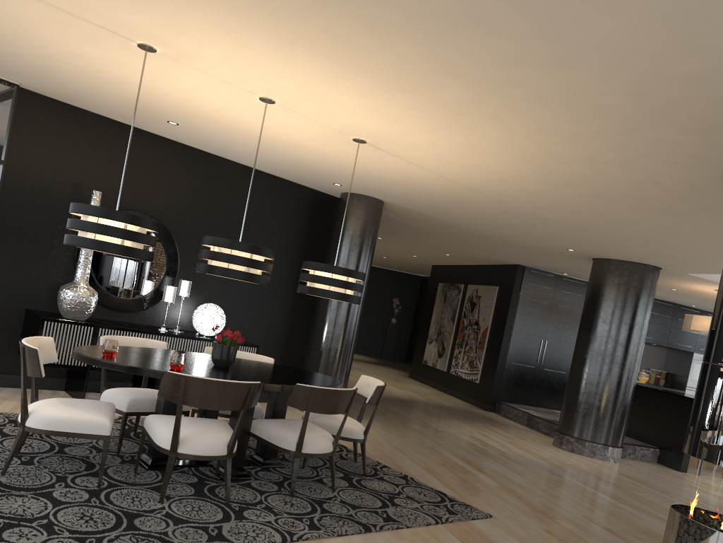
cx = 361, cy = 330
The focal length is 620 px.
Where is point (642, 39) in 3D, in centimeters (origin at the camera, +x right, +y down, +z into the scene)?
(119, -123, 263)

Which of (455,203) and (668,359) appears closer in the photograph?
(455,203)

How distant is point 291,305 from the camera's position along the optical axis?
7.84 metres

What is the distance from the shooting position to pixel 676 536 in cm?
388

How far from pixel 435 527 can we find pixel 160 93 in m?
3.90

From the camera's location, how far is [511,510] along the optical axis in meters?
5.14

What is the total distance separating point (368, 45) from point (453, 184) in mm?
2920

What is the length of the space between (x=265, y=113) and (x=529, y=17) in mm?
2361

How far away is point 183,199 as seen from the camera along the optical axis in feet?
22.1

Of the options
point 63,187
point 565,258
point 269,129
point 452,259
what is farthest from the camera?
point 452,259

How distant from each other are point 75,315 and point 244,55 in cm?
316

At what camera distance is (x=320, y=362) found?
24.9 feet

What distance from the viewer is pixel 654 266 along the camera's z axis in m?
8.44

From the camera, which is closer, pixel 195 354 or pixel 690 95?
pixel 690 95

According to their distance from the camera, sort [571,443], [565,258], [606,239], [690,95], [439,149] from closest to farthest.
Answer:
[690,95]
[439,149]
[606,239]
[571,443]
[565,258]

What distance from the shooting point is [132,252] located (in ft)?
12.5

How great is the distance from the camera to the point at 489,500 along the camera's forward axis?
17.4 feet

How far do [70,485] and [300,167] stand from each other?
163 inches

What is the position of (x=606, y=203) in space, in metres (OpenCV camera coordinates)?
(2.19, -1.14, 5.58)

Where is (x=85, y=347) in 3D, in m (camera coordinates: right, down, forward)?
(-1.85, 0.11, 4.18)

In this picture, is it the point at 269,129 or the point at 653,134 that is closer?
the point at 653,134

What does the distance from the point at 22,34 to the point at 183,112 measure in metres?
1.38

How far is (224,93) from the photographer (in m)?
4.58
